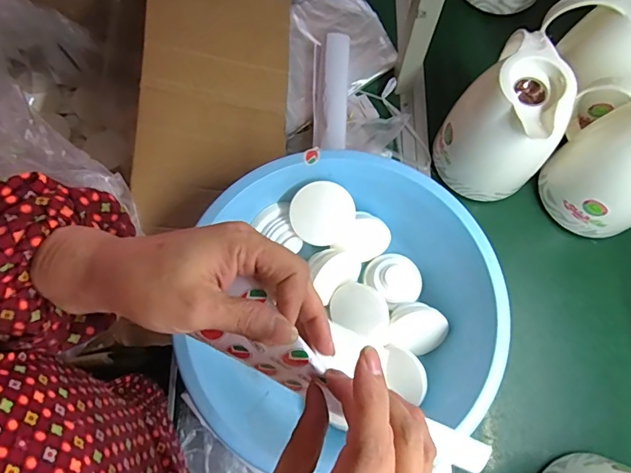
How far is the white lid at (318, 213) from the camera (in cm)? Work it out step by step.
Edge pixels: (288, 213), (356, 213)
Real span ≈ 8.9 cm
Apparent span = 356 - 288 = 68 px
Focal length ≈ 460 px
Depth = focal length × real span / apparent span = 460 × 8.9 / 68 = 60.2 cm
